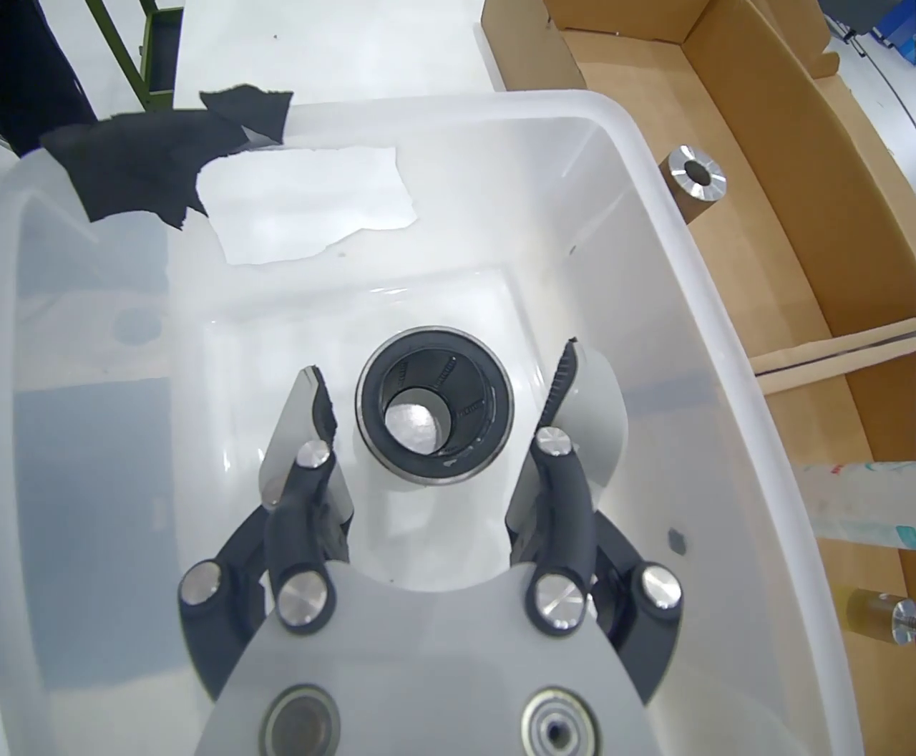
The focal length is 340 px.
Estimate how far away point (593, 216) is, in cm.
13.1
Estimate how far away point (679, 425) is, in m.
0.11
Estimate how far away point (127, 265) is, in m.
0.12
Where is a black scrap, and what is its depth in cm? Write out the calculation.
Pixel: (142, 157)
Opposite edges: (163, 110), (187, 209)
Span in the image = sqrt((187 - 163)^2 + (209 - 110)^2) = 102 px
Actual span ≈ 3.0 cm
Distance = focal length * actual span / span in the image = 340 * 3.0 / 102 = 10.0 cm
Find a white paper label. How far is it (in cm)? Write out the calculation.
Pixel: (308, 210)
Opposite edges: (211, 223), (396, 166)
Span in the image = sqrt((396 - 211)^2 + (223 - 166)^2) = 194 px
Actual span ≈ 6.9 cm
Distance = focal length * actual span / span in the image = 340 * 6.9 / 194 = 12.1 cm
